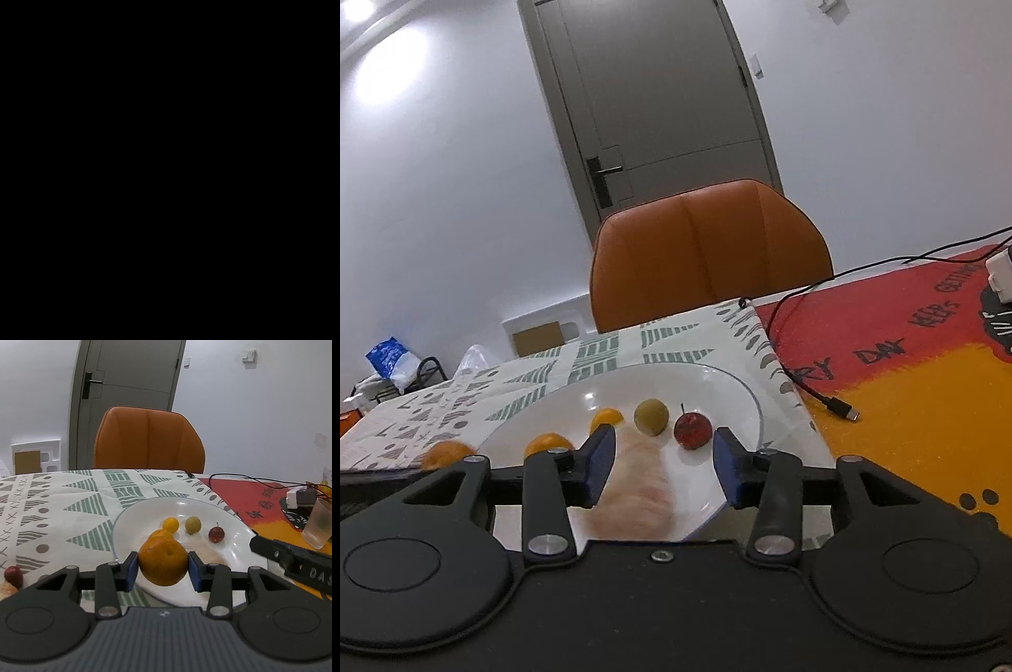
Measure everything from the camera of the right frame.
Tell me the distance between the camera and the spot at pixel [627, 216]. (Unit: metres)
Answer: Approximately 0.752 metres
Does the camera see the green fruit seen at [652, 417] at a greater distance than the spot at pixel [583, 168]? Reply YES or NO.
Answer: NO
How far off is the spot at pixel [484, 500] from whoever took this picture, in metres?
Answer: Approximately 0.073 metres
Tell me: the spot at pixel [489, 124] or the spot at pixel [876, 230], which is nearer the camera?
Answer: The spot at pixel [876, 230]
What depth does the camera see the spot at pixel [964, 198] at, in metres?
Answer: Approximately 0.573 metres
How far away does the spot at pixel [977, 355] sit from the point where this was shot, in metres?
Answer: Approximately 0.256 metres
